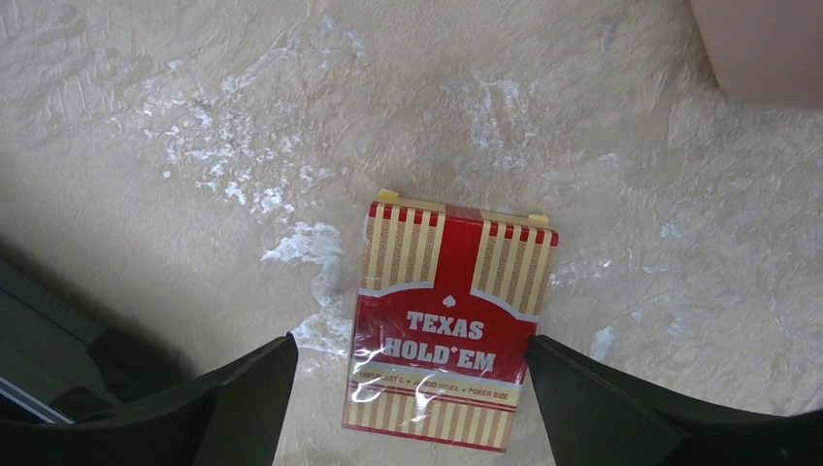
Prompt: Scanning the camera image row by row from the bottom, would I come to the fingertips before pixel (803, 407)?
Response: no

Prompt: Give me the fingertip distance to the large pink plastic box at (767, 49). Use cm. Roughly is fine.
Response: 13

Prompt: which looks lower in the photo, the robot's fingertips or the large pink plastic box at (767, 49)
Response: the robot's fingertips

